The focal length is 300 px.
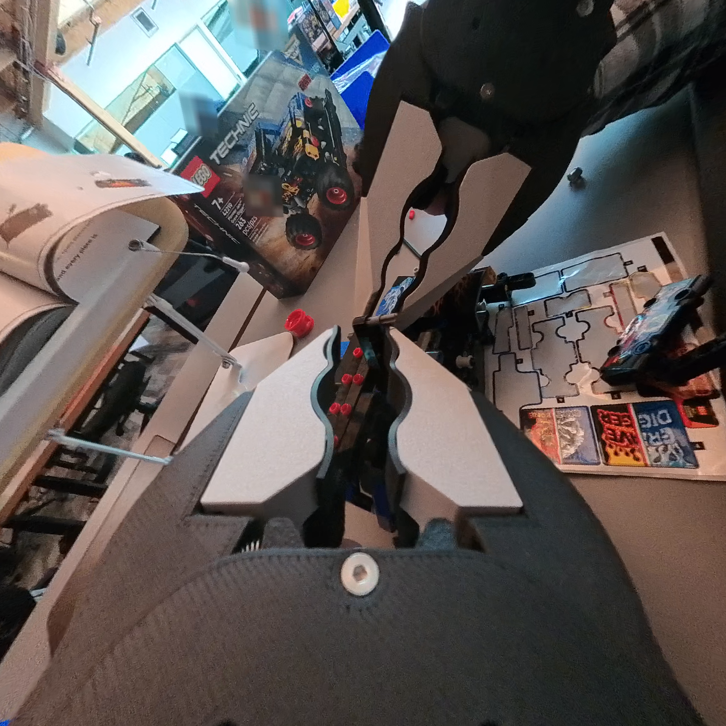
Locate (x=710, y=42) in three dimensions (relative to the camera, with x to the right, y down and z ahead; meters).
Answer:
(0.202, -0.186, 0.177)

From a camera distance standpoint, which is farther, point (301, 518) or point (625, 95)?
point (625, 95)

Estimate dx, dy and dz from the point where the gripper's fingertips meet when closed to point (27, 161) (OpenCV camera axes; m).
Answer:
(-0.286, -0.156, 0.107)

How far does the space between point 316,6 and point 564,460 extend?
3290 mm

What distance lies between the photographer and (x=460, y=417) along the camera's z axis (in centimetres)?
8.4

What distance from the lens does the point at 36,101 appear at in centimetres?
478.1

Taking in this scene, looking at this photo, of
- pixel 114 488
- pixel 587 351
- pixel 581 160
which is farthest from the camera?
pixel 114 488

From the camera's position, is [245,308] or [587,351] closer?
[587,351]

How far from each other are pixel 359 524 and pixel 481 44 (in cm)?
25.5

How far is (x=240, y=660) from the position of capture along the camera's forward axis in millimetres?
41

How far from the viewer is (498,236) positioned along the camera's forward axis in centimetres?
14.2

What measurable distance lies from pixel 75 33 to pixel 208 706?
766.2 cm

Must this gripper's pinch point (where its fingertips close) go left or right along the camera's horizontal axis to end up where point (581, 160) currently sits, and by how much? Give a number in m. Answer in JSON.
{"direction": "right", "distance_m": 0.179}

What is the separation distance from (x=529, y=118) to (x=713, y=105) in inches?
6.61

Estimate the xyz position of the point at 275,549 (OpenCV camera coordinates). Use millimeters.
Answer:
(-16, 34, 55)

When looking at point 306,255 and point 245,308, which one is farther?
point 245,308

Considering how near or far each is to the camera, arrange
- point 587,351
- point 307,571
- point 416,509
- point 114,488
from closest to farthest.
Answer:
point 307,571 → point 416,509 → point 587,351 → point 114,488

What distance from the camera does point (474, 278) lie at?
185 mm

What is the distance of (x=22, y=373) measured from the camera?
218 millimetres

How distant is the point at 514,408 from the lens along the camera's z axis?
0.603 feet

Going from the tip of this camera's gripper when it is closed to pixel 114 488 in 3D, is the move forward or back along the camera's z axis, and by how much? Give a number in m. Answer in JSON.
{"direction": "forward", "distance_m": 0.337}

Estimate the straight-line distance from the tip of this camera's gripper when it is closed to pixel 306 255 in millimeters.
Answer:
310

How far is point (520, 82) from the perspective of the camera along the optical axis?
123mm

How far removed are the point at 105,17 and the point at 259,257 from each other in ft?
24.35

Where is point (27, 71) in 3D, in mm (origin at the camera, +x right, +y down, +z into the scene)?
(-4864, -4228, 4415)

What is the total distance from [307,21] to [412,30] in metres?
3.11

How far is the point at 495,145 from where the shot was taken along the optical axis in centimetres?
13.7
